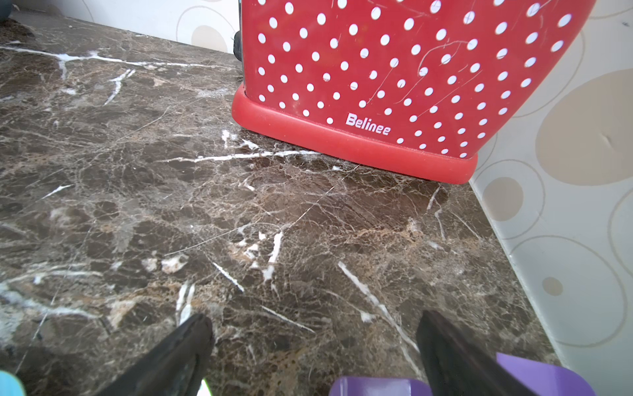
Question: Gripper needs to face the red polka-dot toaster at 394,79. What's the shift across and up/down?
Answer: right: 6.2 cm and up: 8.7 cm

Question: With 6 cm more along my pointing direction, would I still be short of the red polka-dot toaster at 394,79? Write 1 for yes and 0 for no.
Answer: 1

